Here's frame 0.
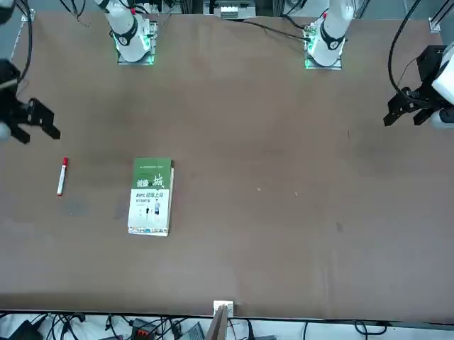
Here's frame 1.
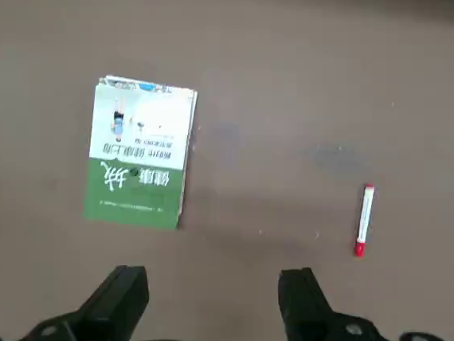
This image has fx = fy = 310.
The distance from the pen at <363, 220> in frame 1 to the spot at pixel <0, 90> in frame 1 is 0.744 m.
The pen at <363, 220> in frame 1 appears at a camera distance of 0.590 m.
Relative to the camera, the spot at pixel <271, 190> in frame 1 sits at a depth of 0.595 m.
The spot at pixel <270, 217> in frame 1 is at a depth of 0.599 m.
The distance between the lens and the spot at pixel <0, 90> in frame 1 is 0.602 m.
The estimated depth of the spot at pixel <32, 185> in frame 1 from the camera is 0.615 m.
